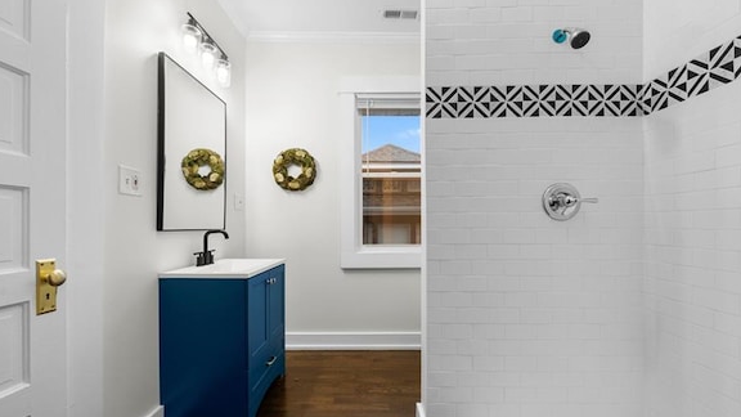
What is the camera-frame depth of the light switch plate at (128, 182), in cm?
173.6
